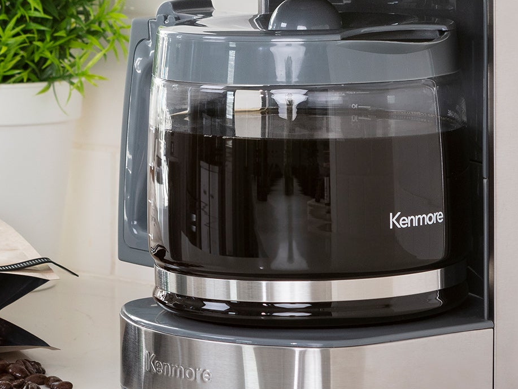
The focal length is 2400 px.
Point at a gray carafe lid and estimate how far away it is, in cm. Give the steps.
Position in the image: (305, 50)
Opposite edges: (156, 52), (456, 50)
Apparent size = √((456 - 156)² + (52 - 50)²) = 300 px
True size ≈ 14.2 cm
Distance from the camera = focal length · true size / apparent size = 2400 · 14.2 / 300 = 113.6 cm
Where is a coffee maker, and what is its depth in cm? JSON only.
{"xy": [370, 49], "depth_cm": 112.5}
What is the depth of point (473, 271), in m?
1.177
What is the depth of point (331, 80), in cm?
112.3
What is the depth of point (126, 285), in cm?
147.2
